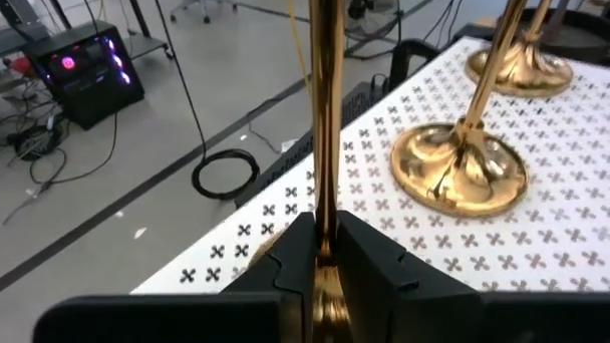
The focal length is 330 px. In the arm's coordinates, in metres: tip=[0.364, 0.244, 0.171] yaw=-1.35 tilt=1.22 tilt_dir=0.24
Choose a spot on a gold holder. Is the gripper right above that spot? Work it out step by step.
Gold holder: pixel (535, 75)
Where the gripper would land: (322, 281)
Gap right in the image ≈ 0.150 m
Gap up in the image ≈ 0.131 m
Image right, in the arm's axes = (cos(yaw), sin(yaw)) = (cos(-1.35), sin(-1.35)) = (0.219, -0.976)
Image up, in the arm's axes = (-sin(yaw), cos(yaw)) = (0.976, 0.219)
Move = gap right · image right + gap up · image up = 0.150 · (0.219, -0.976) + 0.131 · (0.976, 0.219) = (0.161, -0.118) m
Goal = tip + move = (0.364, 0.244) + (0.161, -0.118) = (0.525, 0.126) m
Length of the move = √(0.161² + (-0.118)²) = 0.200 m
Lined up (within 0.02 m)? 0.200 ≥ 0.02, so no
